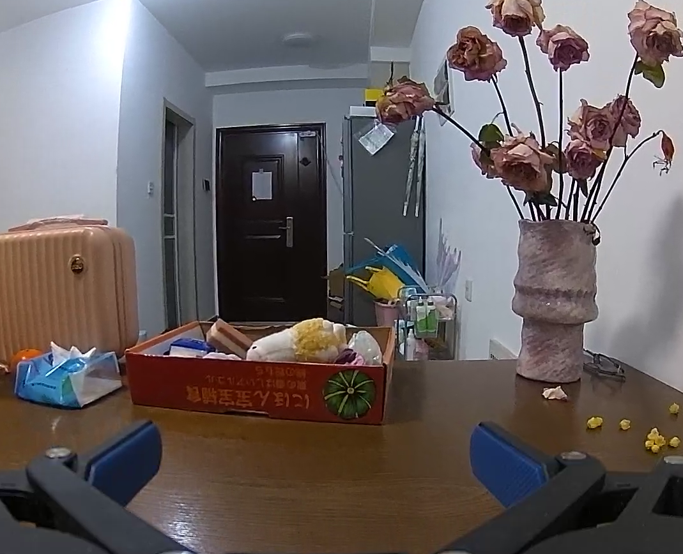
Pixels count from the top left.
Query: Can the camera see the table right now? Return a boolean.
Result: true
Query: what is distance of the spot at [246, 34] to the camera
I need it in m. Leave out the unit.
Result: 3.65
